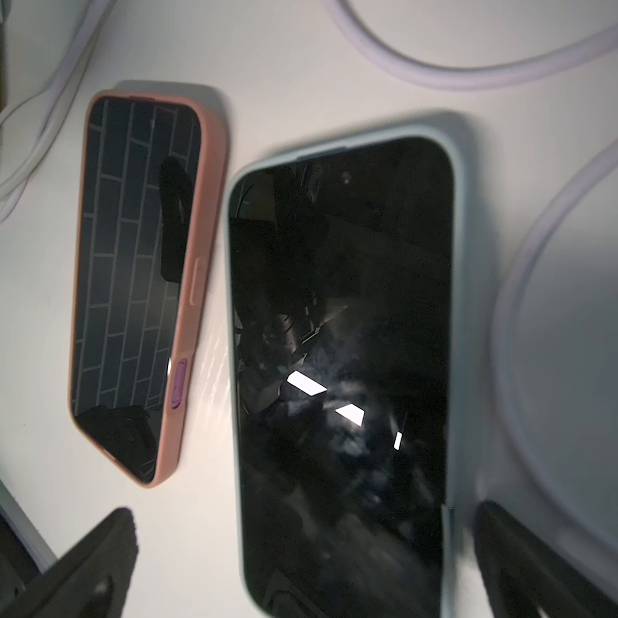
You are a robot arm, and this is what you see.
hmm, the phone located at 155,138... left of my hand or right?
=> left
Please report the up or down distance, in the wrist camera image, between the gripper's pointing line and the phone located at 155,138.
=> up 8.7 centimetres
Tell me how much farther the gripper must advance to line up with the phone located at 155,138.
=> 7.6 centimetres
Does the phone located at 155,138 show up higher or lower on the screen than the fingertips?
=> higher
